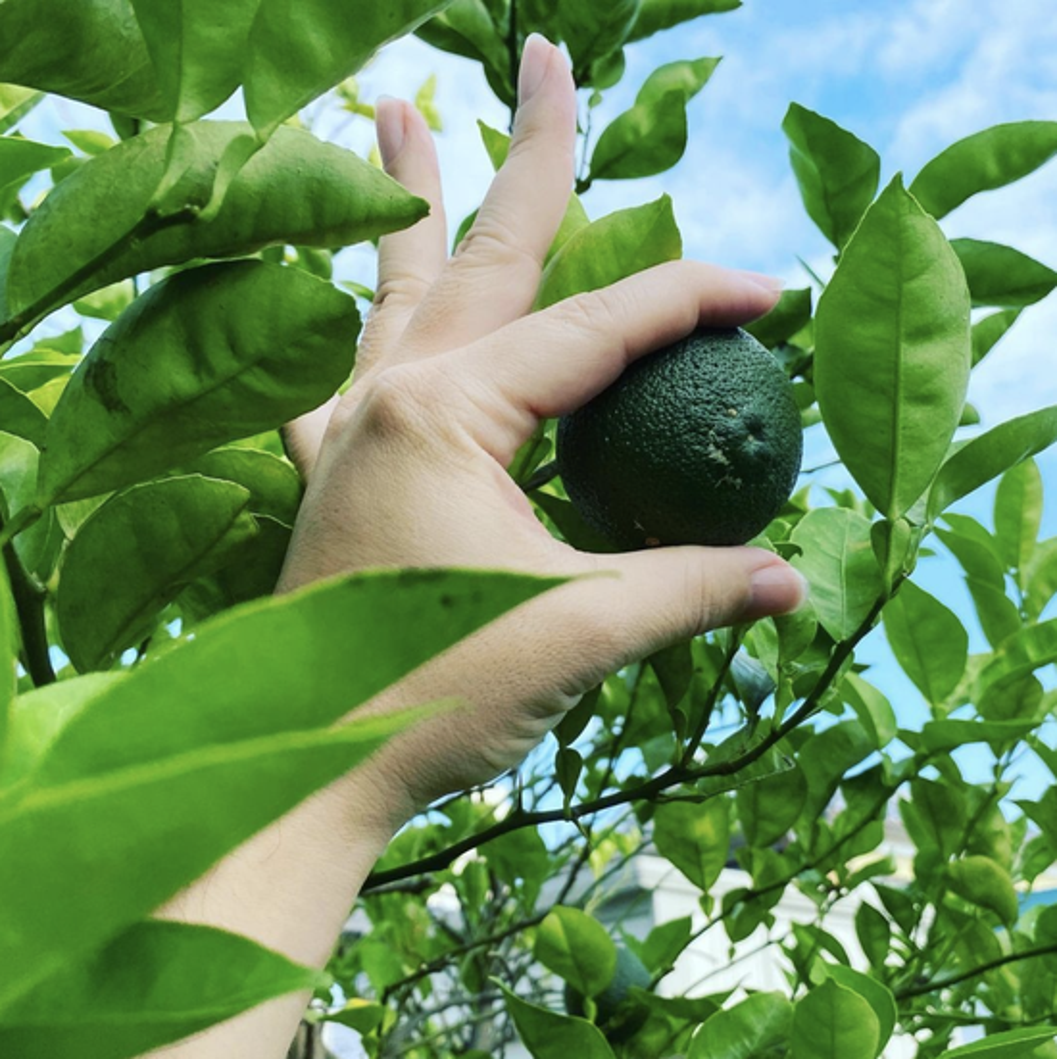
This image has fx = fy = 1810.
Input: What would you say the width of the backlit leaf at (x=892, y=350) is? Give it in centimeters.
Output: Something like 3.4cm.
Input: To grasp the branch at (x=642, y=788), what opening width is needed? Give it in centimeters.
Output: I'd estimate 0.4cm.
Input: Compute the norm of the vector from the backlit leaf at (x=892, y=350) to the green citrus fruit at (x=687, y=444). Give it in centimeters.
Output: That's roughly 5.4cm.
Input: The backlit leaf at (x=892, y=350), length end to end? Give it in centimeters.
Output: Probably 7.6cm.
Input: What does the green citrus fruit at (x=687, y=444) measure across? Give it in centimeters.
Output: I'd estimate 5.9cm.
